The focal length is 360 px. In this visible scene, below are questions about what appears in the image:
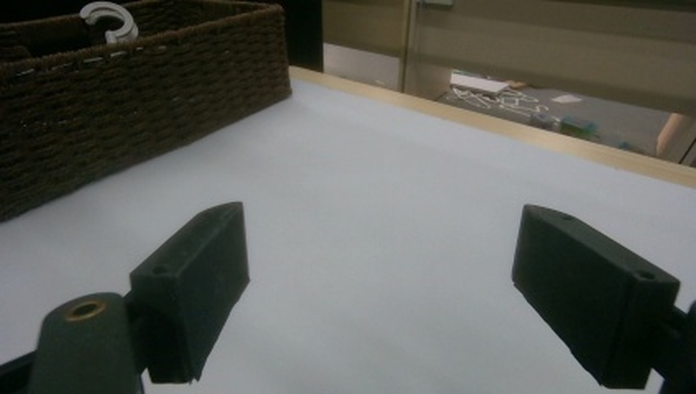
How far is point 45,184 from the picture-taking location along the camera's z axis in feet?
1.060

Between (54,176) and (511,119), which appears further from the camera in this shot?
(511,119)

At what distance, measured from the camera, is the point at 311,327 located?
22.6cm

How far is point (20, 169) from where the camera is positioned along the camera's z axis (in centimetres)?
30.7

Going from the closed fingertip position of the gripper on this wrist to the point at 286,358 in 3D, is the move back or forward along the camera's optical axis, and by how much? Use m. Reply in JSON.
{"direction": "forward", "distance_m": 0.098}

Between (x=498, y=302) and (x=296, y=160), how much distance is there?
0.244 meters

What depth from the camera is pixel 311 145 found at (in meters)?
0.414

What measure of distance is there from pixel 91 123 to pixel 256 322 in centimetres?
26.2

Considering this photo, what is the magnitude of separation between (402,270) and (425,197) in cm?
9.3

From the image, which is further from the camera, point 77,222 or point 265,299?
point 77,222

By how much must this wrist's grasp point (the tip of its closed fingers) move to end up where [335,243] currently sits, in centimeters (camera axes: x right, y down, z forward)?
(-1.8, 2.8, 17.3)

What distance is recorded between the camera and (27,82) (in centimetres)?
29.0

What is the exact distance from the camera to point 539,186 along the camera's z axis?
1.122 feet

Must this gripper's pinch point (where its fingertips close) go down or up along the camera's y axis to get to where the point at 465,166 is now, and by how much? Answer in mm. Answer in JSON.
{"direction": "up", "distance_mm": 41}

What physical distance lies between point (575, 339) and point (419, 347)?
0.481 ft

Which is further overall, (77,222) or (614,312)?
(77,222)

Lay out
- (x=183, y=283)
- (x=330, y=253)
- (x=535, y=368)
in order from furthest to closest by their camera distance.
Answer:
(x=330, y=253) > (x=535, y=368) > (x=183, y=283)

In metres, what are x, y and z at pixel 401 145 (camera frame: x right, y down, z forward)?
(0.063, -0.061, 0.410)

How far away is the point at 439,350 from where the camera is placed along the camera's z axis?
213 millimetres

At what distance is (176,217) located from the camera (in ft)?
1.029

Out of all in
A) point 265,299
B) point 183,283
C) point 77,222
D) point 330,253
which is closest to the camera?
point 183,283

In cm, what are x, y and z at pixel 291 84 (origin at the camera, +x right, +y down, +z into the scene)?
(-8.8, -18.1, 56.7)

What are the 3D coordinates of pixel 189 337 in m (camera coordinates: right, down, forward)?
(-0.031, 0.027, 0.070)

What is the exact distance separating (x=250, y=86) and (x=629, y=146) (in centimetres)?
173.2

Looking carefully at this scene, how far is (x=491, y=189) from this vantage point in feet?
1.112

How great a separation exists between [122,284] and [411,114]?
375mm

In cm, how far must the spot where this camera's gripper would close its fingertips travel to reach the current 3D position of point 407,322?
13.9
